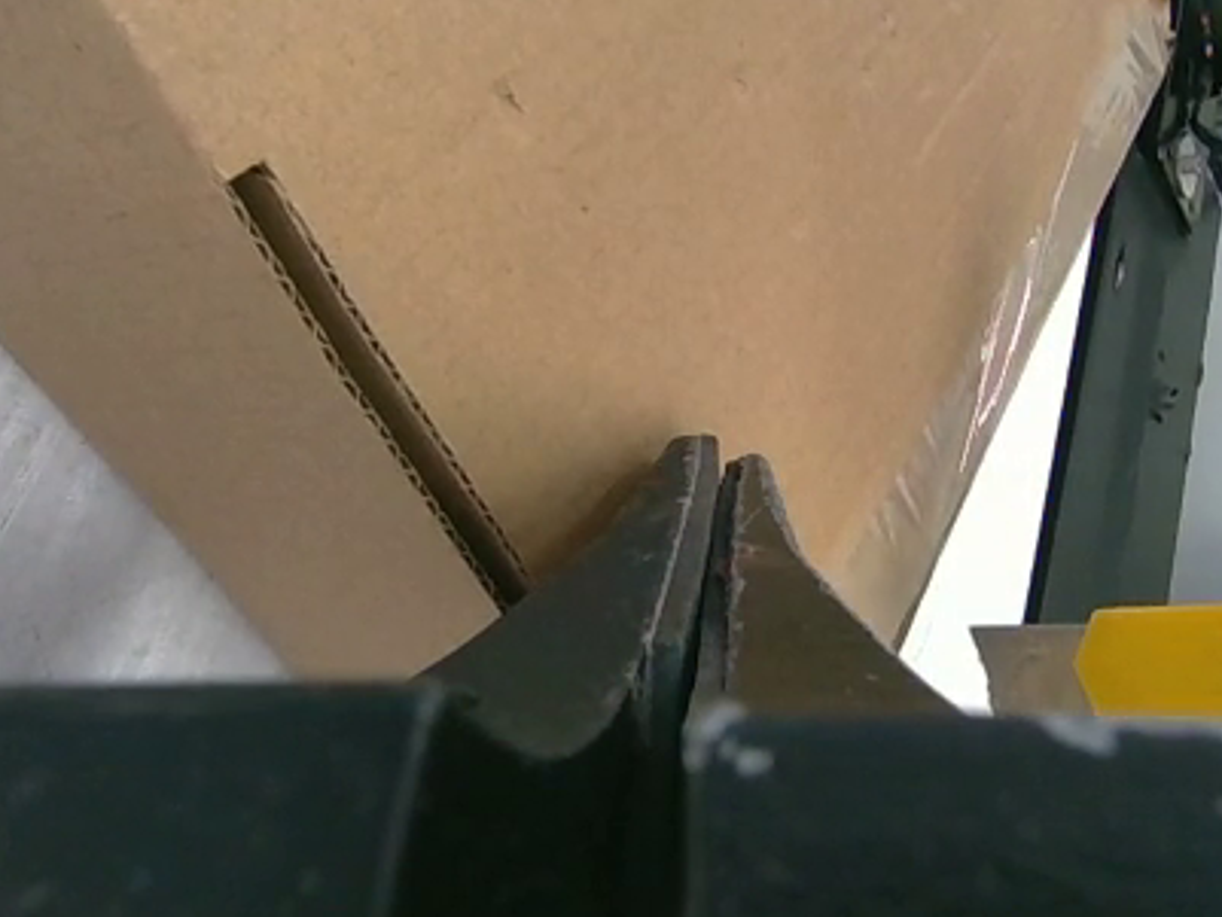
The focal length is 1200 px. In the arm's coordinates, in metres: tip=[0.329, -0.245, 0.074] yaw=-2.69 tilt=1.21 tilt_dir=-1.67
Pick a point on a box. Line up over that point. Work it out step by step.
Box: pixel (452, 53)
Where the gripper would land: (646, 473)
Gap right in the picture ≈ -0.034 m
Gap up in the picture ≈ 0.047 m
Picture right, in the arm's axes = (cos(yaw), sin(yaw)) = (cos(-2.69), sin(-2.69)) = (-0.900, -0.436)
Picture up, in the arm's axes = (-sin(yaw), cos(yaw)) = (0.436, -0.900)
Move = gap right × picture right + gap up × picture up = -0.034 × (-0.900, -0.436) + 0.047 × (0.436, -0.900) = (0.051, -0.027) m
New position = tip + move = (0.329, -0.245) + (0.051, -0.027) = (0.380, -0.272) m
Length of the move = √(0.051² + (-0.027)²) = 0.058 m
Lined up already (within 0.02 m)? 0.058 ≥ 0.02, so no
